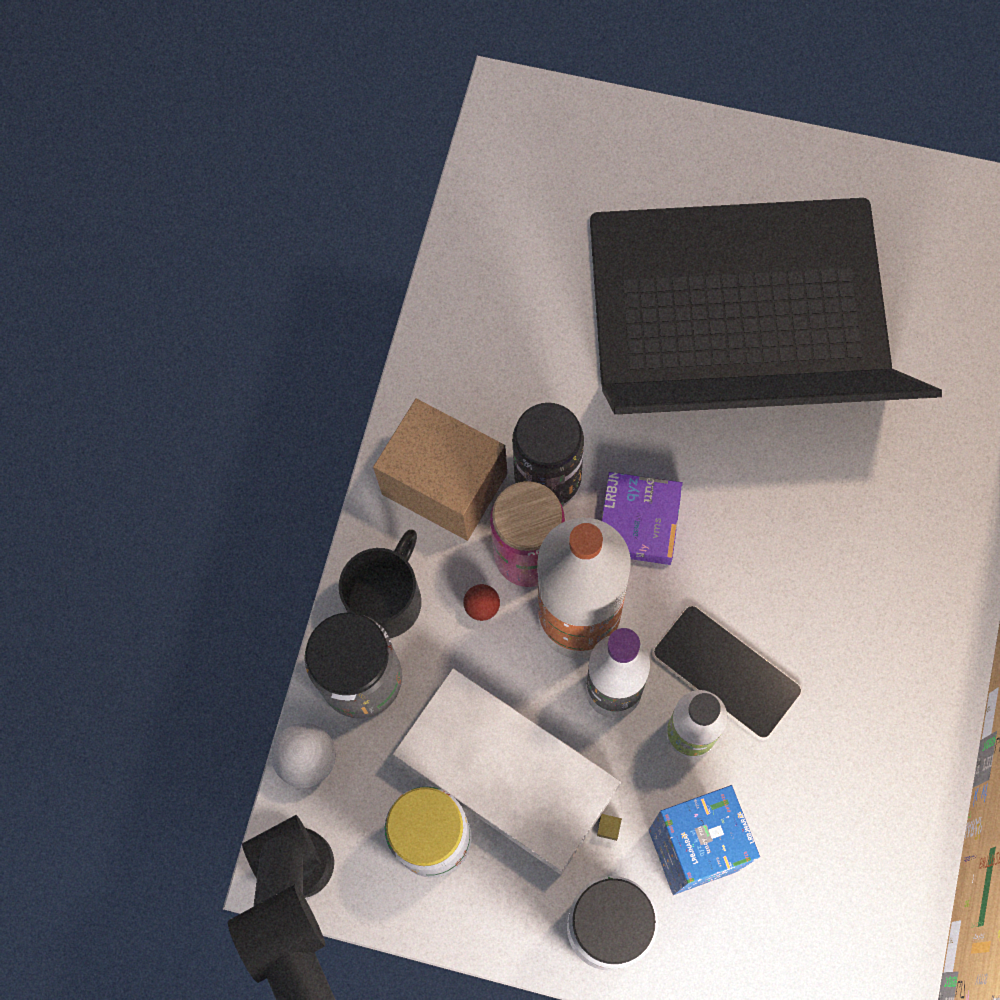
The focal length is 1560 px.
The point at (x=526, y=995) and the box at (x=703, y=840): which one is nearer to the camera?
the box at (x=703, y=840)
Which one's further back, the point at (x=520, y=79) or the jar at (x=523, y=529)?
the point at (x=520, y=79)
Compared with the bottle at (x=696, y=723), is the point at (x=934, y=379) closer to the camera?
no
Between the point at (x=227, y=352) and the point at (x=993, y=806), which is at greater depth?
the point at (x=227, y=352)
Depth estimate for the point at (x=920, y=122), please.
2.77 meters
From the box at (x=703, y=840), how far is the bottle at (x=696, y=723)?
0.12 meters
